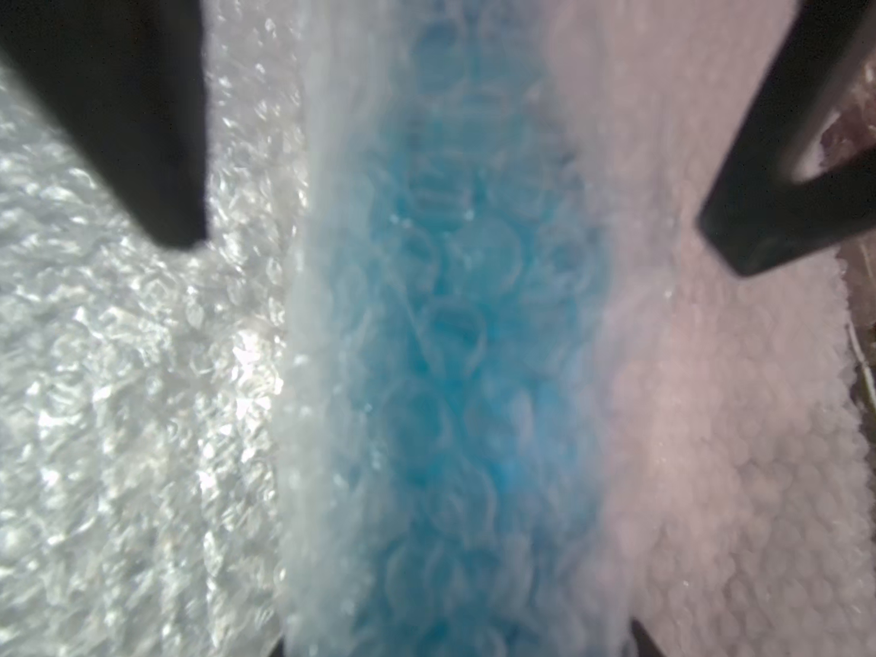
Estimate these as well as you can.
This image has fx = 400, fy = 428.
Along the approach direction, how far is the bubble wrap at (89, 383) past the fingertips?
About 2.0 cm.
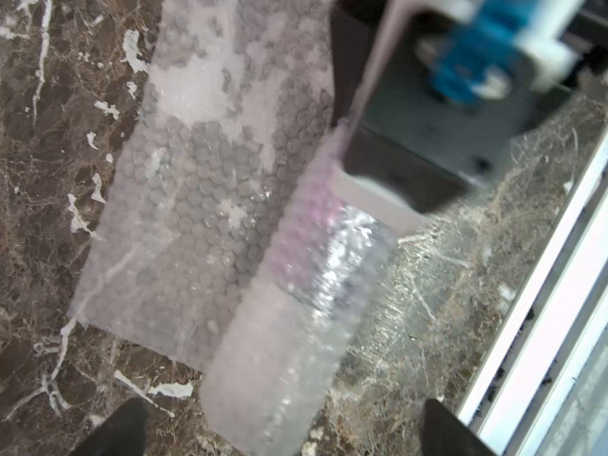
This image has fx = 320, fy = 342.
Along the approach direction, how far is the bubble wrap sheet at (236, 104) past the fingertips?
About 18.1 cm.
